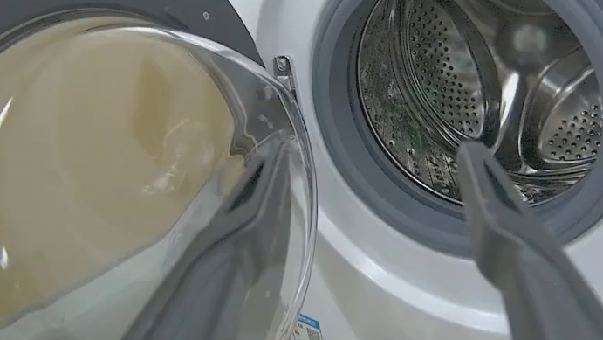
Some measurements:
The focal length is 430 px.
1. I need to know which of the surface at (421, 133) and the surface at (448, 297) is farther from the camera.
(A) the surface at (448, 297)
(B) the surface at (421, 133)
(B)
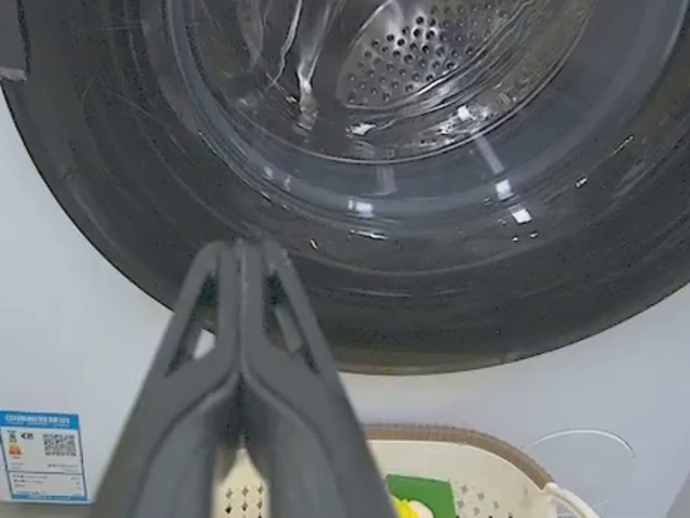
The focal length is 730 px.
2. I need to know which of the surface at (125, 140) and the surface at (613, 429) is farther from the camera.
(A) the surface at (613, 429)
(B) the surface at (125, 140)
(A)
